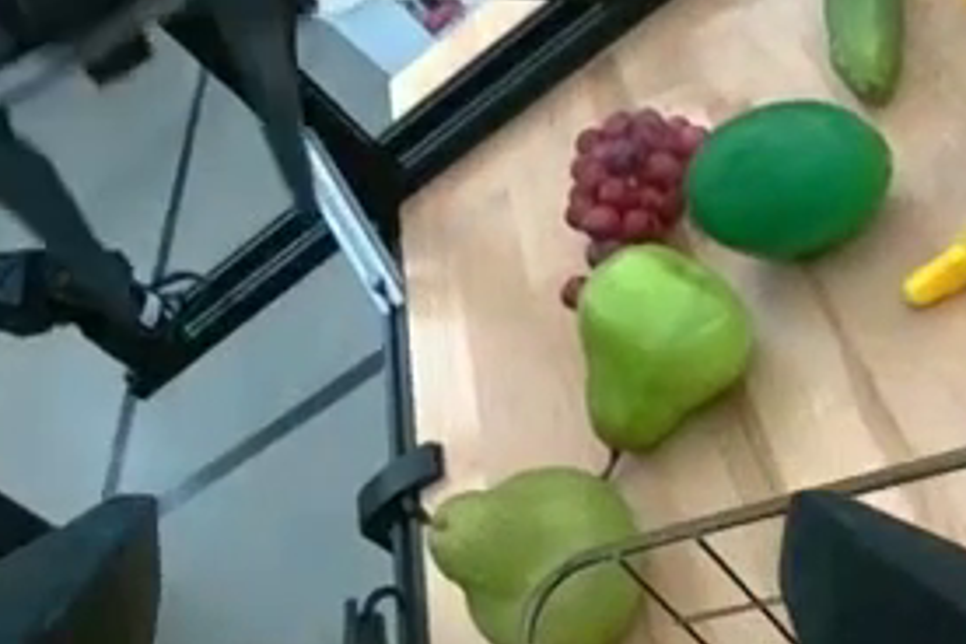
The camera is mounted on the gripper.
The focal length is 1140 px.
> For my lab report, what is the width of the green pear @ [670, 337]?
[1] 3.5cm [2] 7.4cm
2
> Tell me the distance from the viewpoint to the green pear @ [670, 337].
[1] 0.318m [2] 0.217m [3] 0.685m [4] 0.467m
4
